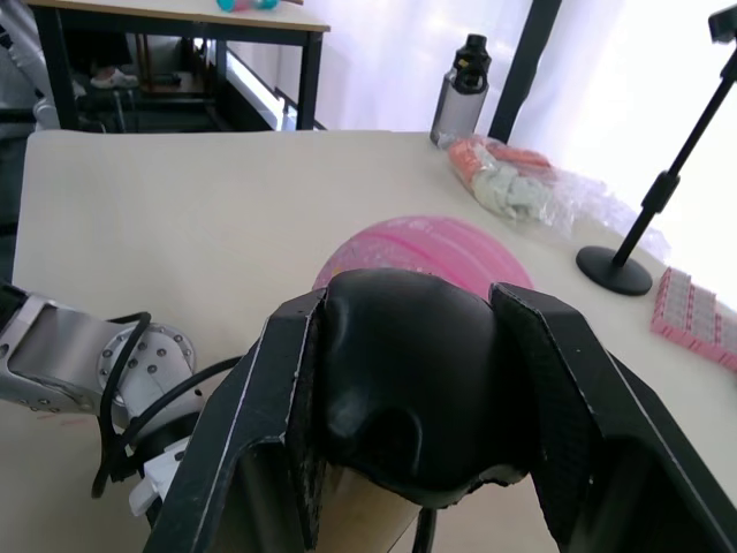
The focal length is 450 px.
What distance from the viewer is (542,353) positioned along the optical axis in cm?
7.1

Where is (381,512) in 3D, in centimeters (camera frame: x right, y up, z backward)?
(0.2, -4.4, -8.2)

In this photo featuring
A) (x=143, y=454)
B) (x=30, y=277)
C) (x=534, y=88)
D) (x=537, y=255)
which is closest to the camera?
(x=143, y=454)

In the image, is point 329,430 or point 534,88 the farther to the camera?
point 534,88

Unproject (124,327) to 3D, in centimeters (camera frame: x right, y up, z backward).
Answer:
(-16.2, -3.7, -29.2)

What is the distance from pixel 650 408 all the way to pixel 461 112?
2.786 ft

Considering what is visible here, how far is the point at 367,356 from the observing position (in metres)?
0.072

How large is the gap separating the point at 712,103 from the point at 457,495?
61.7 centimetres

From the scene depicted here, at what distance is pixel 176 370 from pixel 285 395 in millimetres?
248

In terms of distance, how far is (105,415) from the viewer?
0.260 m

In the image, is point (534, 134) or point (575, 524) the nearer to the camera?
point (575, 524)

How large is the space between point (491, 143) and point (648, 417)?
0.776 m

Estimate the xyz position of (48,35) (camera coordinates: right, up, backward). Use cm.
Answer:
(-80.6, 58.8, -110.7)

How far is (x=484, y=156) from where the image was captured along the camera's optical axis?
28.74 inches

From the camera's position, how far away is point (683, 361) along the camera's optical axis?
50.6cm

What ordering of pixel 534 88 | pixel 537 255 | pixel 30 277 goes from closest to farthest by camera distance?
pixel 30 277 < pixel 537 255 < pixel 534 88

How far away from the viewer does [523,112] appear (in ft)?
3.359

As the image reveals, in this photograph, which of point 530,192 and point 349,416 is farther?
point 530,192

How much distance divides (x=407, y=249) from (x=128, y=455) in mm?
209

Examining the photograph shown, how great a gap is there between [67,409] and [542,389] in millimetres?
302

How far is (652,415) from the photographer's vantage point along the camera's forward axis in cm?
6.0

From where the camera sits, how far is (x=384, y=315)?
77mm

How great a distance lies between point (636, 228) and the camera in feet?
1.930
